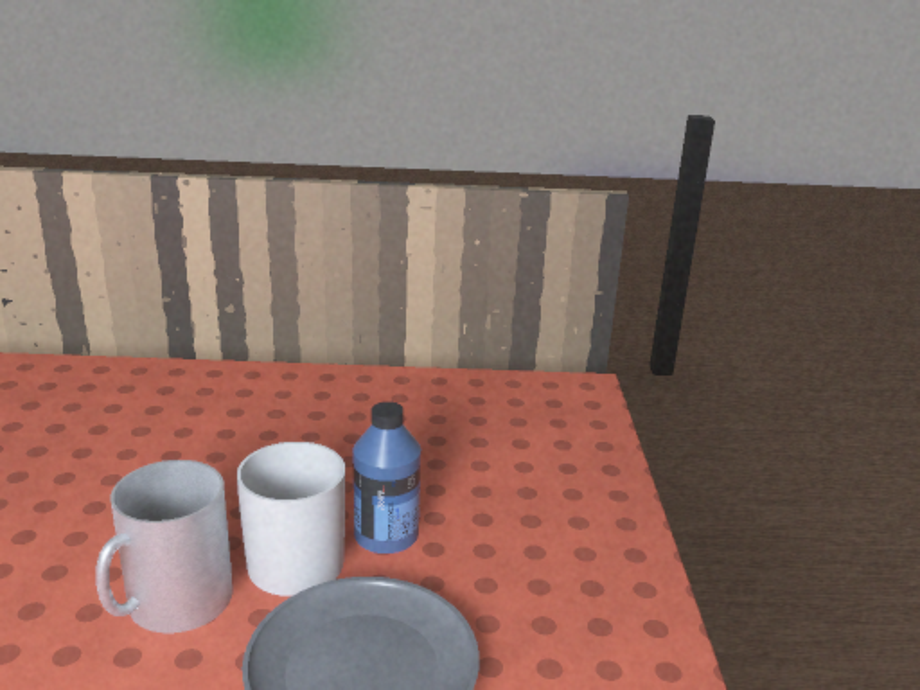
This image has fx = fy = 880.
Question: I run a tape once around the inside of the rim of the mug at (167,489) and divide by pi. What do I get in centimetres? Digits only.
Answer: 8

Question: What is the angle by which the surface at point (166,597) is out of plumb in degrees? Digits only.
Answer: 0

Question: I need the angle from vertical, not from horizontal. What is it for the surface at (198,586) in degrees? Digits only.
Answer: 0

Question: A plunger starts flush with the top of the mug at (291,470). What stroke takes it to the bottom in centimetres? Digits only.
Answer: 10

